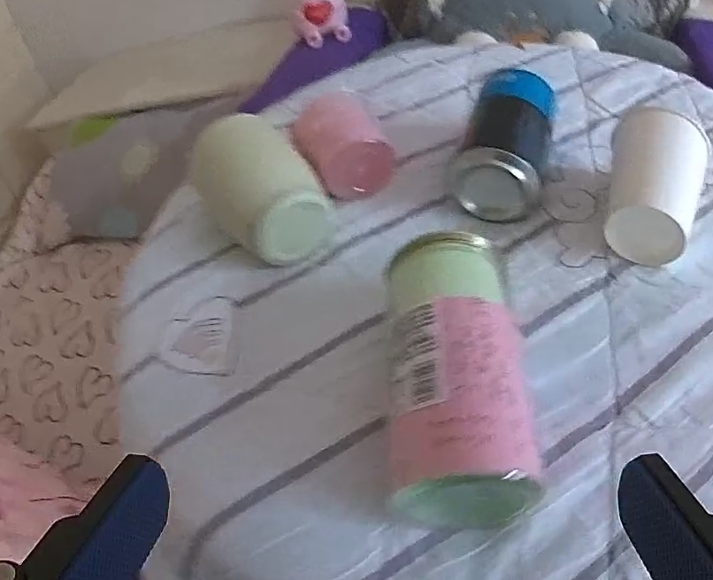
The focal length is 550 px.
the point at (x=82, y=251) farther than the point at (x=402, y=220) by (mm)	819
measured depth of the point at (x=348, y=9) (mm)	1041
the point at (x=18, y=502) z distance from camera (mm)	586
closer to camera (the point at (x=130, y=182) vs the point at (x=300, y=197))	point at (x=300, y=197)
straight-line distance the point at (x=130, y=182) to the point at (x=18, y=502) (mm)	748
depth at the point at (x=582, y=220) (mm)	343
